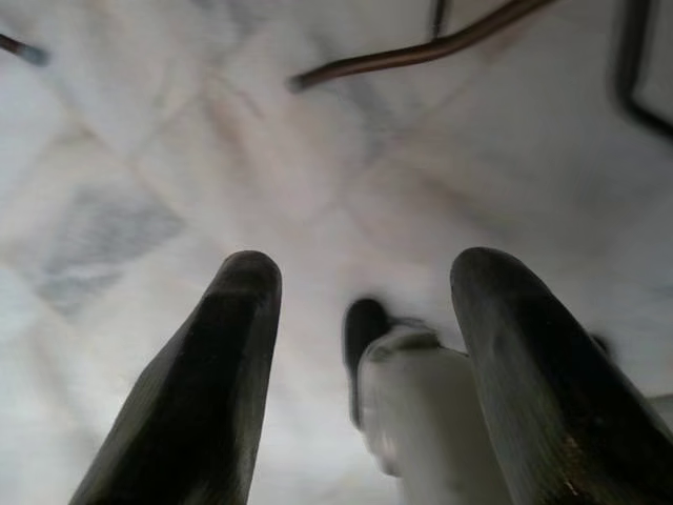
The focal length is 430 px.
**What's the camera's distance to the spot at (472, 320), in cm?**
Around 9.1 cm.

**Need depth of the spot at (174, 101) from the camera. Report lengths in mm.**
About 640 mm.

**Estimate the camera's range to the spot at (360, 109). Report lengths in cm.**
Estimated at 63.4 cm.

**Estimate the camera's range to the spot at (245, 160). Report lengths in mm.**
Looks like 640 mm.

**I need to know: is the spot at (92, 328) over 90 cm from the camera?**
No.

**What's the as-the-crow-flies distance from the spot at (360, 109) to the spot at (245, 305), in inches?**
That's roughly 23.7 in.

